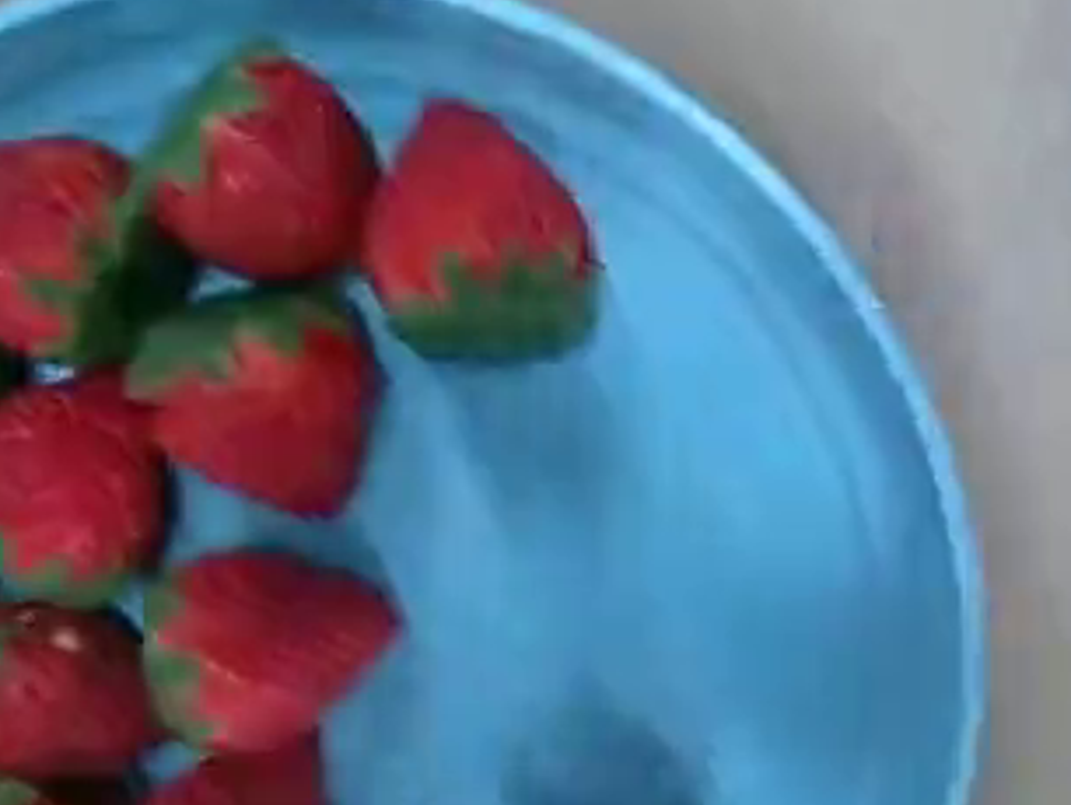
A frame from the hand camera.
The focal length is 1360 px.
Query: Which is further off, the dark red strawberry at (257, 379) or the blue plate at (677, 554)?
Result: The blue plate.
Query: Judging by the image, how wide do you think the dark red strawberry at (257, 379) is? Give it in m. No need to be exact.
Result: 0.03 m.
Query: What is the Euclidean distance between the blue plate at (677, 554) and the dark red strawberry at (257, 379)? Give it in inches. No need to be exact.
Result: 3 in.
